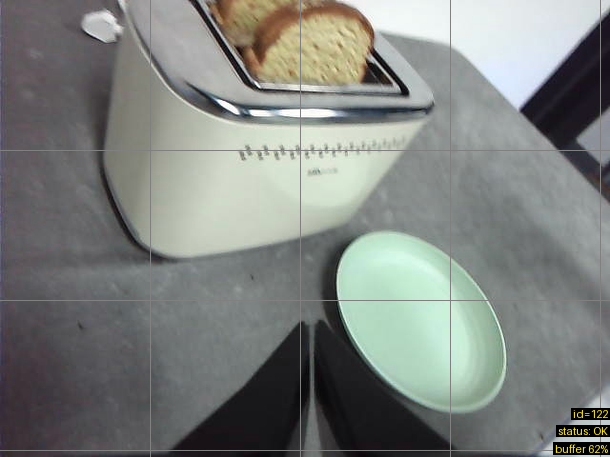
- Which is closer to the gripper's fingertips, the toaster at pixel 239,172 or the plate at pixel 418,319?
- The toaster
